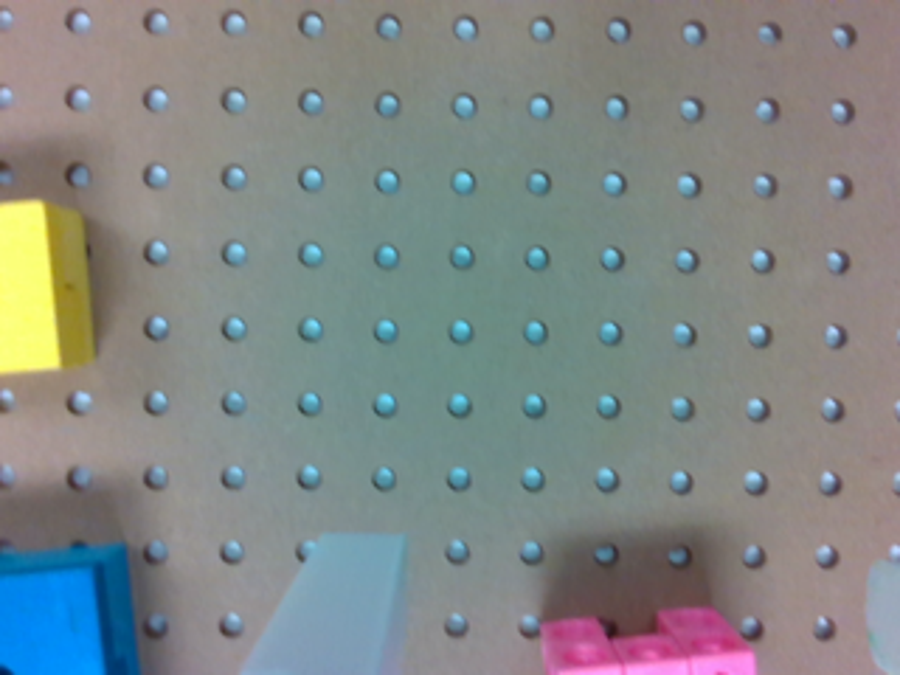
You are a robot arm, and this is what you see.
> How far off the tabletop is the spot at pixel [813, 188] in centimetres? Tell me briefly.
The spot at pixel [813, 188] is 0.0 centimeters above the tabletop.
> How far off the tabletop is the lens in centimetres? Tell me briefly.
The lens's height over the tabletop is 28.1 centimeters.
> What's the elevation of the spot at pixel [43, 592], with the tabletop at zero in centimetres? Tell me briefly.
Measured up from the tabletop, the spot at pixel [43, 592] is at 2.8 centimeters.
